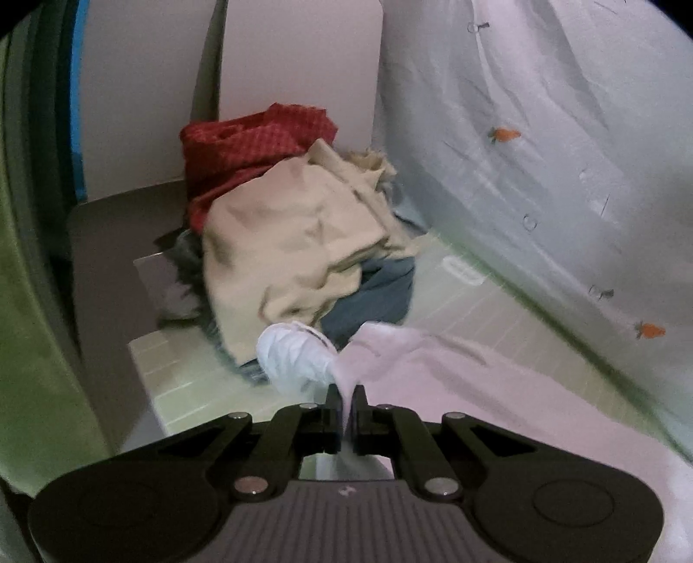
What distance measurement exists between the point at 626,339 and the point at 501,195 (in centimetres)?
39.0

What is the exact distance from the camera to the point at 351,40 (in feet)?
1.67

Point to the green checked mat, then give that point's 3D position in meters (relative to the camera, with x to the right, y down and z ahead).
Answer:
(186, 381), at (-0.195, 0.083, 0.335)

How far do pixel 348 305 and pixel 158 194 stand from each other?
48.5 cm

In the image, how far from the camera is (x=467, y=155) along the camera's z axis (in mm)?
582

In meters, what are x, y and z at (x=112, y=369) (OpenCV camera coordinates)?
(-0.301, 0.073, 0.315)

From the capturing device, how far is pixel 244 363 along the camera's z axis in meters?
0.36

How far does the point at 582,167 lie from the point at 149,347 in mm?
754

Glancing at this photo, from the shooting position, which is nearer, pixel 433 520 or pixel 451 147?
pixel 433 520

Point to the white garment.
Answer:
(454,390)

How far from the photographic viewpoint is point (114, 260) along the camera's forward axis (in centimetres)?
45.2

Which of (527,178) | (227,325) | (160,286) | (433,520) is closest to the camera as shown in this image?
(433,520)

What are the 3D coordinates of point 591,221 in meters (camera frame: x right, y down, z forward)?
(0.440, -0.164, 0.452)

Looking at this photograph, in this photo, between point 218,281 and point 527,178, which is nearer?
point 218,281

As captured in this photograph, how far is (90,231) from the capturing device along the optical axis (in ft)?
1.62

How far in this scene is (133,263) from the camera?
1.501ft

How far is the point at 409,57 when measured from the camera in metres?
0.56

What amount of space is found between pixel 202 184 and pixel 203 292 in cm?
16.4

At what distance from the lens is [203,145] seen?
1.241ft
